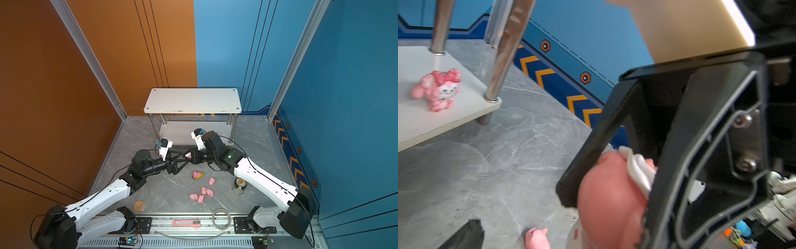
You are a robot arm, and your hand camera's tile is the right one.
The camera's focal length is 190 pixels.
- What's the depth to point column 662, row 72?
[A] 109 millimetres
[B] 77 millimetres
- A
- Looking at this photo, would you say the bow at column 441, row 77 is nearer to the camera than point column 721, row 226?
[A] No
[B] Yes
- A
- How far does the camera sit from point column 550, row 216?
[A] 353 millimetres
[B] 875 millimetres
[C] 556 millimetres
[D] 224 millimetres
- A
- Depth-wise, how much farther is point column 468, row 60 than point column 664, row 157?
[A] 446 millimetres
[B] 904 millimetres
[C] 635 millimetres
[D] 313 millimetres
- A
- quick check: point column 417, row 147 or point column 694, row 113 closer to cam?
[A] point column 694, row 113
[B] point column 417, row 147
- A
